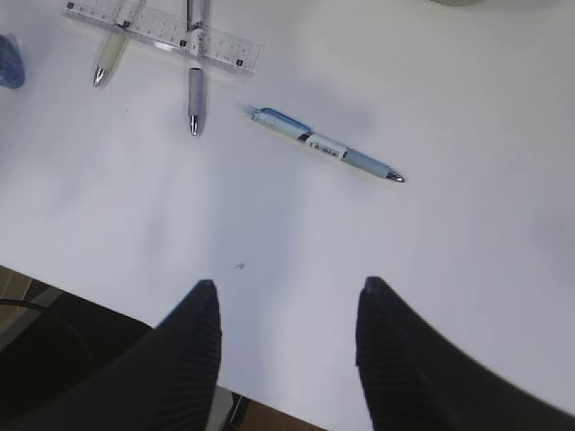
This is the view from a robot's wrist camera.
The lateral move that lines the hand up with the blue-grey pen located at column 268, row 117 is 0.01 m left.
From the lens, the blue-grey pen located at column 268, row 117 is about 0.37 m away.
